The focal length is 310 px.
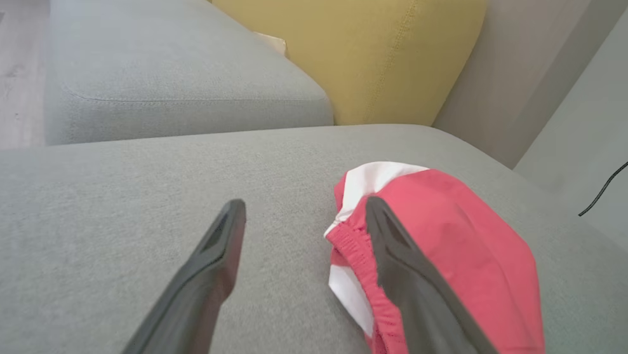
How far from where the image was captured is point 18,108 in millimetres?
937

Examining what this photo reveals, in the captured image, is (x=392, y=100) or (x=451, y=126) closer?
(x=392, y=100)

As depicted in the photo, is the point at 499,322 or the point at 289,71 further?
the point at 289,71

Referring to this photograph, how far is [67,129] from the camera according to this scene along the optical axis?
1.534 feet

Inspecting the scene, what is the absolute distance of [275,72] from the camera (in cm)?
71.6

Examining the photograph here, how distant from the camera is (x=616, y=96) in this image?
2.654 feet

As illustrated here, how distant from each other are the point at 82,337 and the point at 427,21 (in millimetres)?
745

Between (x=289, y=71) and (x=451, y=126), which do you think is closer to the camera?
(x=289, y=71)

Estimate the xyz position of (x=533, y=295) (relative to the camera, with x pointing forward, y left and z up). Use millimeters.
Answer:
(236, -167, -90)

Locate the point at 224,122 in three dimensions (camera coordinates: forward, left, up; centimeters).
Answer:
(58.9, 17.1, 10.4)

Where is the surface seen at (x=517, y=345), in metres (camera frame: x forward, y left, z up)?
(0.180, -0.120, -0.099)

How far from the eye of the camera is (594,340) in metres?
0.29

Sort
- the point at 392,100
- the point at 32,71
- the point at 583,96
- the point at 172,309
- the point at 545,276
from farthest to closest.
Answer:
the point at 32,71 → the point at 583,96 → the point at 392,100 → the point at 545,276 → the point at 172,309

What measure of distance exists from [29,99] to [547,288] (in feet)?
4.72

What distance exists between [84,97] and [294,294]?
1.556 feet

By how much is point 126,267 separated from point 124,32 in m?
0.65

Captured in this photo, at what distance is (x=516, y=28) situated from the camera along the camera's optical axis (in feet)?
2.45

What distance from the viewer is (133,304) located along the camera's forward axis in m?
0.19

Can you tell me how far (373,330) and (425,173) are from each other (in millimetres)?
169

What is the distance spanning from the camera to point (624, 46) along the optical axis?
2.558 ft

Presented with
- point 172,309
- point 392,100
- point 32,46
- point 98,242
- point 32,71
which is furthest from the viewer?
point 32,46

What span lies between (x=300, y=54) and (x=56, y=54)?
583 millimetres

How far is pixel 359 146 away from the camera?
464 mm
